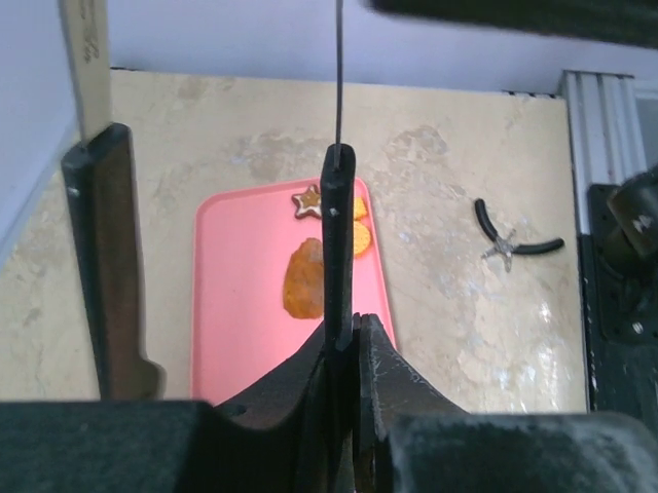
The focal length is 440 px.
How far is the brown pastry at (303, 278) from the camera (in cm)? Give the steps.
Physical size ≈ 9.2 cm
Edge pixels: (303, 241), (303, 318)
Size in the image = 318 − 241 = 77 px
Depth = focal length × physical size ÷ size in the image = 440 × 9.2 ÷ 77 = 52.6 cm
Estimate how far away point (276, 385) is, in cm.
8.9
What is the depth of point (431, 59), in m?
0.65
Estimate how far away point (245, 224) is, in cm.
55.5
